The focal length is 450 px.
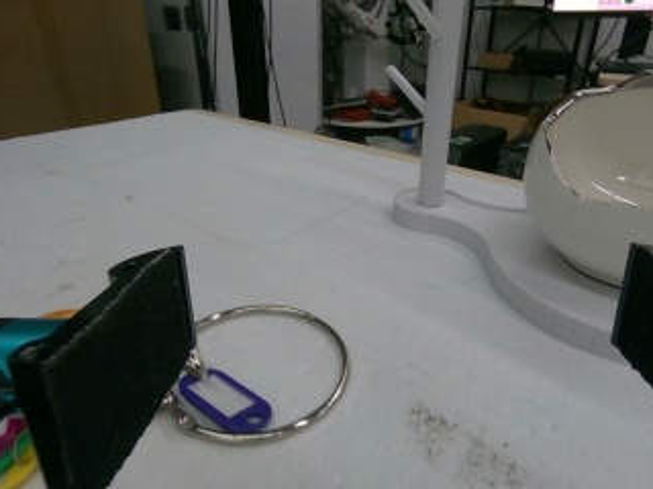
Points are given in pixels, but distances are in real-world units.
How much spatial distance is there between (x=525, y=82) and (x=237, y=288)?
334.1 cm

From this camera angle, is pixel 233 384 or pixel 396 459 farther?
pixel 233 384

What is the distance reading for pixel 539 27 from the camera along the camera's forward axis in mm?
2957

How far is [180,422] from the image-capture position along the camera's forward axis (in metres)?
0.18

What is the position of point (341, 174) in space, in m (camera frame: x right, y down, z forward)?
(0.016, -0.071, 0.445)

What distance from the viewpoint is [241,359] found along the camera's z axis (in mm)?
214

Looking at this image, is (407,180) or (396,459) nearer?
(396,459)

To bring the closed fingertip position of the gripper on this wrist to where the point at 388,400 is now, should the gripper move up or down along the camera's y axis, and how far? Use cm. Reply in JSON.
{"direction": "down", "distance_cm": 6.1}

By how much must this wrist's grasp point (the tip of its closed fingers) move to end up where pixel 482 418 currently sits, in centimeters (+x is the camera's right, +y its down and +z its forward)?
(4.8, 6.5, 6.7)

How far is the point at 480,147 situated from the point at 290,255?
162.3cm

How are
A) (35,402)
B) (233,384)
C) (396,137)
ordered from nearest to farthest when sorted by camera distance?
1. (35,402)
2. (233,384)
3. (396,137)

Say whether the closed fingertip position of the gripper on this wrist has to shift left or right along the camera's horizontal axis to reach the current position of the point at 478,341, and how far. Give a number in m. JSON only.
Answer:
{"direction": "right", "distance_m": 0.062}

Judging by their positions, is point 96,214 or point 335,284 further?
point 96,214

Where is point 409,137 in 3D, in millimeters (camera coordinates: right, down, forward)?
(576, -742, 3040)

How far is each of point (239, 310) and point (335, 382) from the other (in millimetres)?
72

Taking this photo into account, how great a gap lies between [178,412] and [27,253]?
0.659 feet

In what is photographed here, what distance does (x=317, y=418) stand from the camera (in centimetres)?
18.1

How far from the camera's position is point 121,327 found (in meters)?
0.07

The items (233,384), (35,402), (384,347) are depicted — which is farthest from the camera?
(384,347)

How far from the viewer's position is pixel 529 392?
0.19m

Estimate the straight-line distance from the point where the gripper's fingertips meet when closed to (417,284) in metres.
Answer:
0.16

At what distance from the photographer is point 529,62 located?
2.76 metres

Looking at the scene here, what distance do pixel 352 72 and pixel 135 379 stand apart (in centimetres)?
332.8

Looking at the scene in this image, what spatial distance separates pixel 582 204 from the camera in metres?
0.21

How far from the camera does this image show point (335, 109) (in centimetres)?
313.2

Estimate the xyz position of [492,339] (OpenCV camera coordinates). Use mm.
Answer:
(85, 49, 222)

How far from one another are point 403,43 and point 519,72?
0.80 meters
